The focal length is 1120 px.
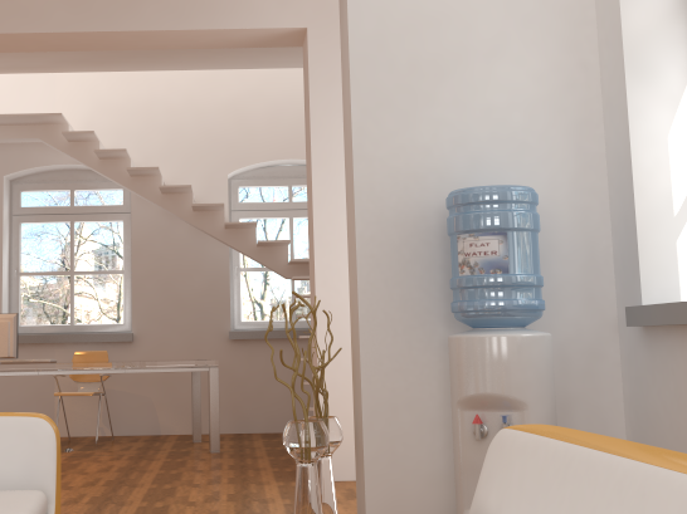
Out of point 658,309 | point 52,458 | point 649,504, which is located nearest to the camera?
point 649,504

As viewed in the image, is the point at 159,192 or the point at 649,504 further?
the point at 159,192

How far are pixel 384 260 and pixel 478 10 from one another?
1.22 meters

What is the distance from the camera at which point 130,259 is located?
11.5 metres

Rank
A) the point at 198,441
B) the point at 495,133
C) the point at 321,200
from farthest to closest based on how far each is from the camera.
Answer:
the point at 198,441
the point at 321,200
the point at 495,133

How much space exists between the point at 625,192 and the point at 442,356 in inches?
40.9

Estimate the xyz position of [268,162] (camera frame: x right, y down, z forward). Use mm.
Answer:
(-771, -972, 11456)

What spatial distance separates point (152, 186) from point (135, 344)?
5.45 ft

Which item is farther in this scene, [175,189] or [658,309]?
[175,189]

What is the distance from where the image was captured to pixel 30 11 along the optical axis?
24.0 ft

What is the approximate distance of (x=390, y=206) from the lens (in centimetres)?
495

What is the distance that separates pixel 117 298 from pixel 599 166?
9017mm

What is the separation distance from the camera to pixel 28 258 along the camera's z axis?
1311 cm

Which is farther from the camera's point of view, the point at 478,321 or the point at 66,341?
the point at 66,341

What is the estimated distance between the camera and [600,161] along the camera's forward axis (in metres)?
5.06

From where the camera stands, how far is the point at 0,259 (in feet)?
36.1

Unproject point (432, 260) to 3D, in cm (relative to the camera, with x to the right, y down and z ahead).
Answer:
(38, 1, 495)

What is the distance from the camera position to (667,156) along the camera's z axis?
478 centimetres

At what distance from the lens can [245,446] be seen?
31.9 ft

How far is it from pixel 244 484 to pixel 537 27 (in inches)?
139

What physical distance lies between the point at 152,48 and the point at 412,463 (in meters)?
4.13

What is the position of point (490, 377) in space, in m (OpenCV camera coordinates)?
(0.57, 0.47, 4.49)

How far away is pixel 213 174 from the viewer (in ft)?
37.1
